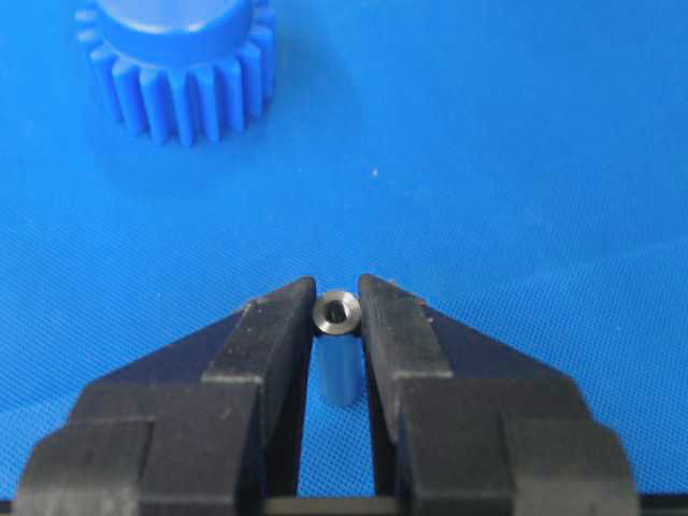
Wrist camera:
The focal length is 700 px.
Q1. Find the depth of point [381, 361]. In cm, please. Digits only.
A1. 11.4

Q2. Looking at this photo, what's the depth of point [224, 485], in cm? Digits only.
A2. 7.8

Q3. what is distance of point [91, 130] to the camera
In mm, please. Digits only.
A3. 260

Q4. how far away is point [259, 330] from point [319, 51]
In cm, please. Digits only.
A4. 19.3

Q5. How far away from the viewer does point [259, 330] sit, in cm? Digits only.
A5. 11.8

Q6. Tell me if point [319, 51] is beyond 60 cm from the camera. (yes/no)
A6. No

